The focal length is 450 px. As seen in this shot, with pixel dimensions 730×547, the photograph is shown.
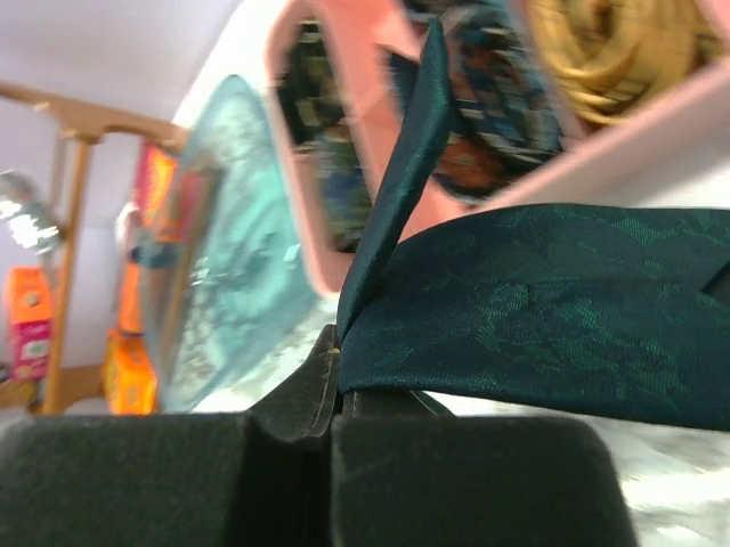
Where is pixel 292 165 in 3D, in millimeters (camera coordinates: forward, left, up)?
(331, 56, 81)

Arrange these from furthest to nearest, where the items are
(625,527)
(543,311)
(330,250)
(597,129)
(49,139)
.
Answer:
(49,139)
(330,250)
(597,129)
(543,311)
(625,527)

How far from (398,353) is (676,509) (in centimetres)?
22.3

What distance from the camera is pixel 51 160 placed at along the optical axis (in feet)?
2.245

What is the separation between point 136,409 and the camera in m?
0.733

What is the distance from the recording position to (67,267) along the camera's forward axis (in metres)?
0.569

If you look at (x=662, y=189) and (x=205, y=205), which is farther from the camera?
(x=205, y=205)

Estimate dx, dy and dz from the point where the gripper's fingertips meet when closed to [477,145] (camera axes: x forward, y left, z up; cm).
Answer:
(8.6, -6.4, 8.8)

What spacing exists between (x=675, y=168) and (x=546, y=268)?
168mm

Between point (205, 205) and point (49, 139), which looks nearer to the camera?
point (205, 205)

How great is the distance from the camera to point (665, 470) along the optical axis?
9.04 inches

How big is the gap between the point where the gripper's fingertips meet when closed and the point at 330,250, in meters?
0.169

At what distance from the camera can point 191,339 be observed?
2.183 ft

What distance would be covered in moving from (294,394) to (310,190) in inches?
9.86

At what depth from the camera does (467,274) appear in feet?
0.383

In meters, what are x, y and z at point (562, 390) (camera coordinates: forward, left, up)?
(0.083, -0.036, -0.021)

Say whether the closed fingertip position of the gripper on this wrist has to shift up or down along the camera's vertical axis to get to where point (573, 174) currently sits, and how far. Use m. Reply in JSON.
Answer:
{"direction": "up", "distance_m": 0.064}

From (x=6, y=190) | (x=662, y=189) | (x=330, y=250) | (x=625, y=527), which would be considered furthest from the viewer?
(x=6, y=190)

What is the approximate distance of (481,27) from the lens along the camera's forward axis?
231 millimetres

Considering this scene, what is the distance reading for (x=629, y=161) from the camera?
8.26 inches

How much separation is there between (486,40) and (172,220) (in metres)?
0.495

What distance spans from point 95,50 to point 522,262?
25.90 inches

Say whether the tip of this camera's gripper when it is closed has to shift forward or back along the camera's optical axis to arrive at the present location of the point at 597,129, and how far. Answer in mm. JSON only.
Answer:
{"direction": "forward", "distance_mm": 53}

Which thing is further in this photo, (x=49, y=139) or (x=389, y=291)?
(x=49, y=139)

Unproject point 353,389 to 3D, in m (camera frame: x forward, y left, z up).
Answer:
(0.091, 0.003, -0.023)

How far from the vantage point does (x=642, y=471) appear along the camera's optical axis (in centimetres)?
23.7
